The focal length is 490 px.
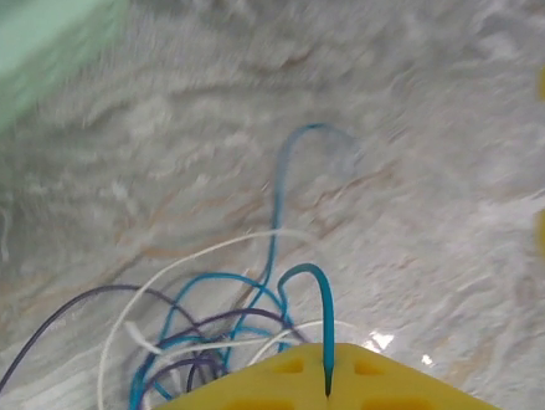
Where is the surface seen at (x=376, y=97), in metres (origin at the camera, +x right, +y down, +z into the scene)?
(0.059, -0.061, 0.271)

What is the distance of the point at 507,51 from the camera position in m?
0.314

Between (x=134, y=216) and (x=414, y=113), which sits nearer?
(x=134, y=216)

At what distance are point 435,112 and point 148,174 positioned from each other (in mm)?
169

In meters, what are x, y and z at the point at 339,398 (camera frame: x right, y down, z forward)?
(0.010, 0.028, 0.070)

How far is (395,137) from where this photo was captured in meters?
0.271

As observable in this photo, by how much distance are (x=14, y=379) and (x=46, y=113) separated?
0.106m

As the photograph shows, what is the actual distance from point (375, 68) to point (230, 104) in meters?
0.091

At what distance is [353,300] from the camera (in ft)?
0.804

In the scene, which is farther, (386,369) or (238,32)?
(238,32)

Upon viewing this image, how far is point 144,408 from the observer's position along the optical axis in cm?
20.6

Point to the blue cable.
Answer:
[281, 179]

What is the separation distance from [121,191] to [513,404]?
0.238 metres

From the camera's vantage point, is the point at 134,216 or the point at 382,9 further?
the point at 382,9

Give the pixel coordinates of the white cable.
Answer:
[179, 261]

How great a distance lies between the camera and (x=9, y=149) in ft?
0.680

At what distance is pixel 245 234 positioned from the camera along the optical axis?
0.233 metres

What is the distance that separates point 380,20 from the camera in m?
0.282

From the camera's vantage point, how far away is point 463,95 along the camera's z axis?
11.54 inches
